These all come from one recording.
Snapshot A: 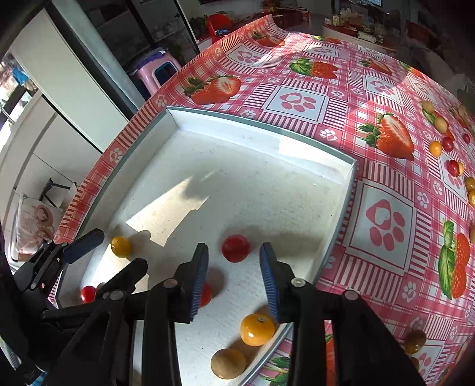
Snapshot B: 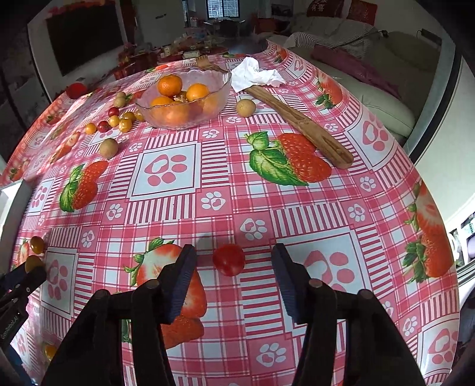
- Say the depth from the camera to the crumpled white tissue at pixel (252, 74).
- 248 mm
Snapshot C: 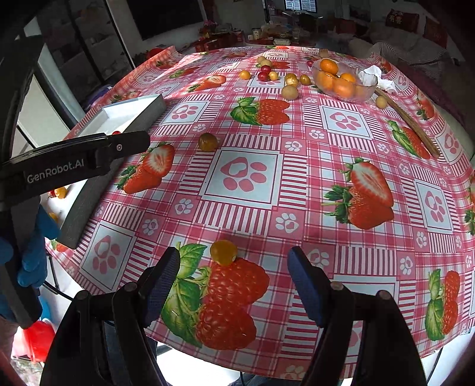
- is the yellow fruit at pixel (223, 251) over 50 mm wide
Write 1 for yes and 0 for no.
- 0
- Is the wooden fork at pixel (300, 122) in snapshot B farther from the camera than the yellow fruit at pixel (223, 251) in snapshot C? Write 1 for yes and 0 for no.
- 1
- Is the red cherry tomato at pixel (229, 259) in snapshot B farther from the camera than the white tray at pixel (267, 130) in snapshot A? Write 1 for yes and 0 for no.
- 0
